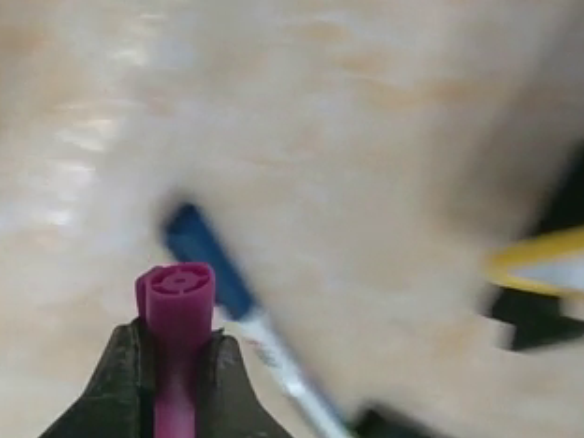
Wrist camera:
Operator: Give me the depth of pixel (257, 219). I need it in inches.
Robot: Approximately 9.3 in.
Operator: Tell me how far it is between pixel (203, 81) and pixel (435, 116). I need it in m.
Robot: Approximately 0.076 m.
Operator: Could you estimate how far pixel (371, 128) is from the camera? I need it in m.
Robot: Approximately 0.239 m.
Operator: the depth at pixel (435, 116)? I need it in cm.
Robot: Approximately 24.7 cm.
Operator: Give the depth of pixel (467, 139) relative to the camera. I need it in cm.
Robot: Approximately 25.7 cm.
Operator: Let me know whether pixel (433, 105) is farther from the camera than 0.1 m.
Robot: Yes.
